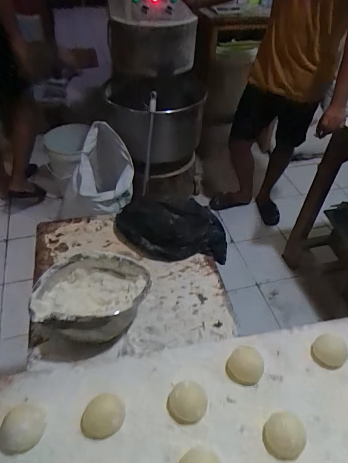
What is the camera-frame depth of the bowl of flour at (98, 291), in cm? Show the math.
Edges: (30, 297), (145, 297)
Physical span across the line of sight ≈ 21.8 cm
Span in the image = 145 − 30 = 115 px
Focal length ≈ 340 px
Depth = focal length × physical span / span in the image = 340 × 21.8 / 115 = 64.5 cm
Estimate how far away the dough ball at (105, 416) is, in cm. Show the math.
Edges: (103, 393), (103, 439)
Physical span across the line of sight ≈ 6.0 cm
Span in the image = 439 − 393 = 46 px
Depth = focal length × physical span / span in the image = 340 × 6.0 / 46 = 44.3 cm
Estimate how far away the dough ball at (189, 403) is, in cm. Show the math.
Edges: (187, 381), (187, 424)
Physical span across the line of sight ≈ 5.8 cm
Span in the image = 424 − 381 = 43 px
Depth = focal length × physical span / span in the image = 340 × 5.8 / 43 = 45.9 cm
